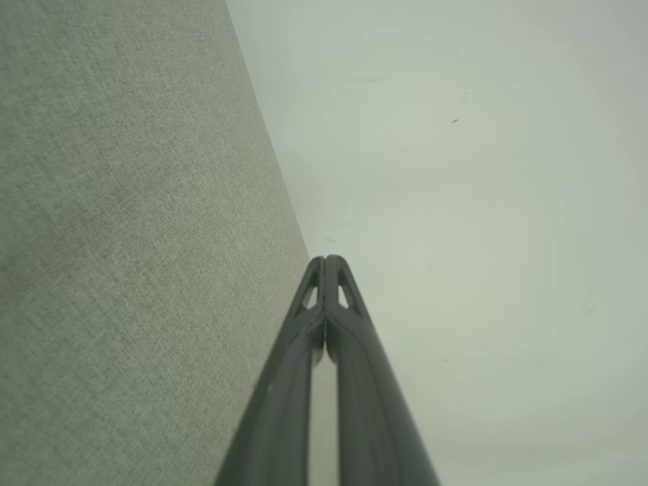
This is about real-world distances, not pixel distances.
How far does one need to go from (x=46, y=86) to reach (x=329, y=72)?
1.370 feet

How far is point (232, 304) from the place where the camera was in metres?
0.27

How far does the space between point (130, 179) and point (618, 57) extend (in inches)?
23.45

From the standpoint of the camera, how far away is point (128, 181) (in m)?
0.19

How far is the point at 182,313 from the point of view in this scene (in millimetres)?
212

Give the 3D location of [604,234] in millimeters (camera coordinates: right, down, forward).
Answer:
(464, -14, 526)

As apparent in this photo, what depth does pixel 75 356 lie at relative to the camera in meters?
0.14

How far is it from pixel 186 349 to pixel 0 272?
0.12 metres

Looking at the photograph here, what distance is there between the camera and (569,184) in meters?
0.50

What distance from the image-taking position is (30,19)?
143mm

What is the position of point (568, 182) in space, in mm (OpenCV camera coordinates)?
(380, -94, 502)

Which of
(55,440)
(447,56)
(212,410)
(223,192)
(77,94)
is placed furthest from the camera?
(447,56)

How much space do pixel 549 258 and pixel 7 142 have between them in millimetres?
673

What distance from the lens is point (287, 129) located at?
53.4cm

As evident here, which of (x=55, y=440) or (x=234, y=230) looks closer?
(x=55, y=440)

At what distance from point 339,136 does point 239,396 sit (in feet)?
1.35

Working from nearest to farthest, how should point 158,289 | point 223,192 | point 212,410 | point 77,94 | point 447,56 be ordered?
point 77,94
point 158,289
point 212,410
point 223,192
point 447,56

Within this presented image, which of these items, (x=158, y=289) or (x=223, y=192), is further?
(x=223, y=192)

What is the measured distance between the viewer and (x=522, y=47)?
0.45 metres

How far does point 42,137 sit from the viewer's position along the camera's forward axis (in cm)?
14.1

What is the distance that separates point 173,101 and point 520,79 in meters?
0.47

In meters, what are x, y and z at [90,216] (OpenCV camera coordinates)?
(-0.116, -0.013, 0.158)

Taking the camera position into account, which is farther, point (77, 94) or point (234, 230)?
point (234, 230)
